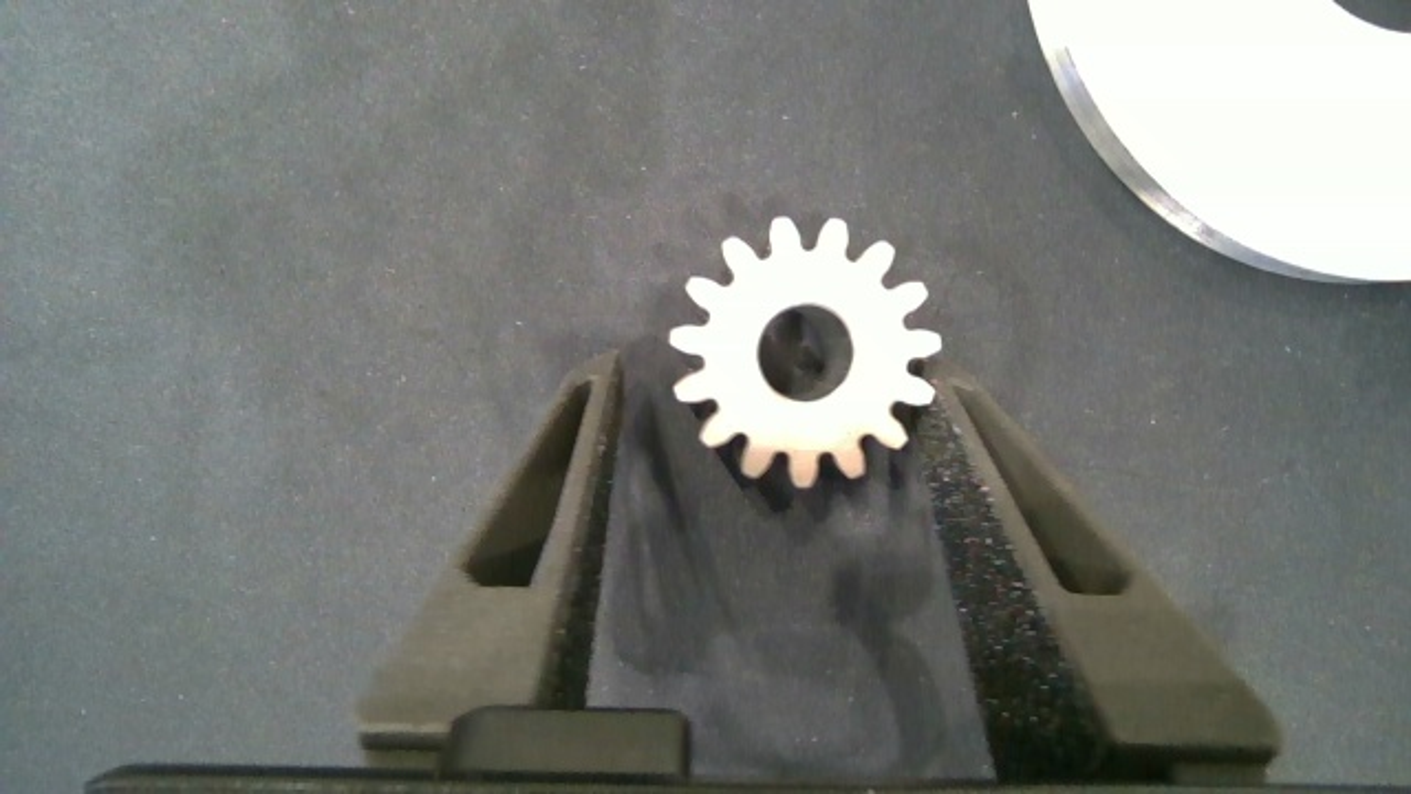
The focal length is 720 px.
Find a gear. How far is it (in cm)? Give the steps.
Pixel: (796, 279)
Opposite edges: (688, 352), (933, 352)
Apparent size = 933 − 688 = 245 px
Actual size ≈ 3.7 cm
Distance = focal length × actual size ÷ apparent size = 720 × 3.7 ÷ 245 = 10.9 cm
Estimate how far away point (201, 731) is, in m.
0.138
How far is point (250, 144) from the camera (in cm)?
13.1
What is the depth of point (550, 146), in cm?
13.3
